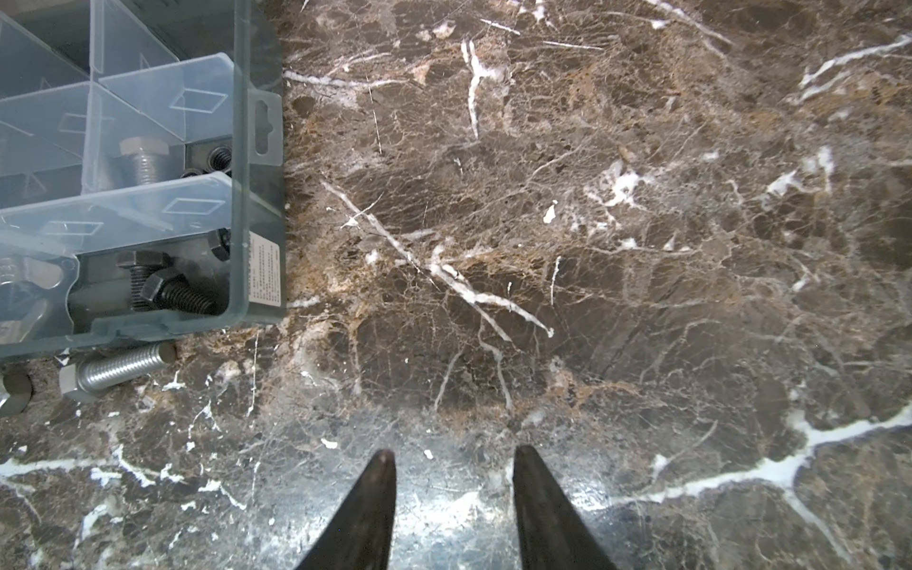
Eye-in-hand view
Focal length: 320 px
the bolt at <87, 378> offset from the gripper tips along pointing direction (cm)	8.0
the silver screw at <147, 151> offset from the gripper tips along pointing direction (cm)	14.7
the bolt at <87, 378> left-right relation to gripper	left
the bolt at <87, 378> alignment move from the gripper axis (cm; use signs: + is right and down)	-20.8, 4.0
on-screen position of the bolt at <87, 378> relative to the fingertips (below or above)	above
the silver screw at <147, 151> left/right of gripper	left
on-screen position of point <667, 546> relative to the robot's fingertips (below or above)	below
